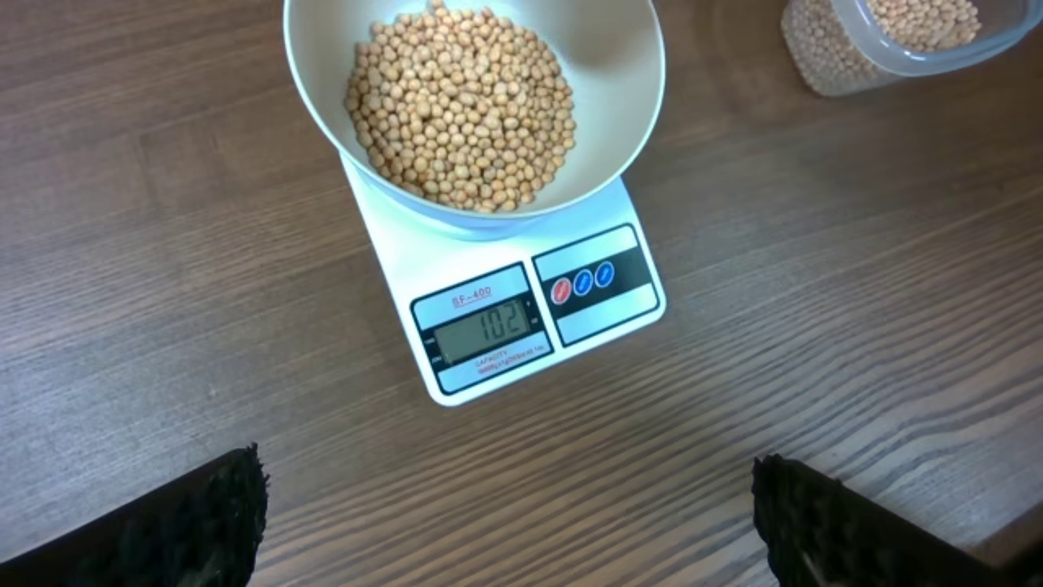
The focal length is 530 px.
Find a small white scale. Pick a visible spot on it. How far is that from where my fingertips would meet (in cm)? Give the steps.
Where the fingertips would meet: pixel (518, 481), depth ≈ 9.5 cm
Small white scale: pixel (515, 300), depth ≈ 29.9 cm
Ahead = object depth − fingertip depth = 29.9 − 9.5 = 20.4 cm
Right of the fingertips ≈ -0.3 cm
Down from the fingertips ≈ -3.0 cm
Distance = √(ahead² + right² + down²) = √(20.4² + (-0.3)² + (-3.0)²) = 20.6 cm
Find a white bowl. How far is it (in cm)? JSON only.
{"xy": [603, 35], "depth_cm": 27.7}
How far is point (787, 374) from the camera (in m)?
0.348
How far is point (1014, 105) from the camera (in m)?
0.434
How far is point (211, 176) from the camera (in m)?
0.294
